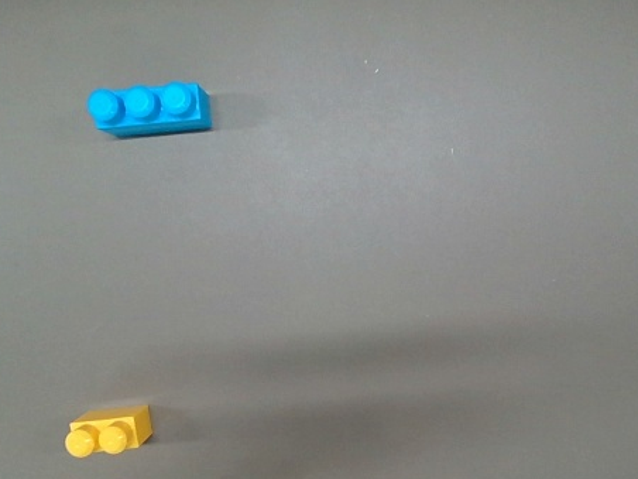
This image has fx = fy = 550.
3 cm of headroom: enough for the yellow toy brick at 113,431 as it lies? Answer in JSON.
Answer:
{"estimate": false}
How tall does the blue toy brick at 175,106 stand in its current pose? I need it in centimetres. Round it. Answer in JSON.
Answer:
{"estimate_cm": 5}
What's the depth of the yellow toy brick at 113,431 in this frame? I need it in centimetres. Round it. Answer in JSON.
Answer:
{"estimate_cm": 50}
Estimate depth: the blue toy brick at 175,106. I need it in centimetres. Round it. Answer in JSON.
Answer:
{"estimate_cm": 46}
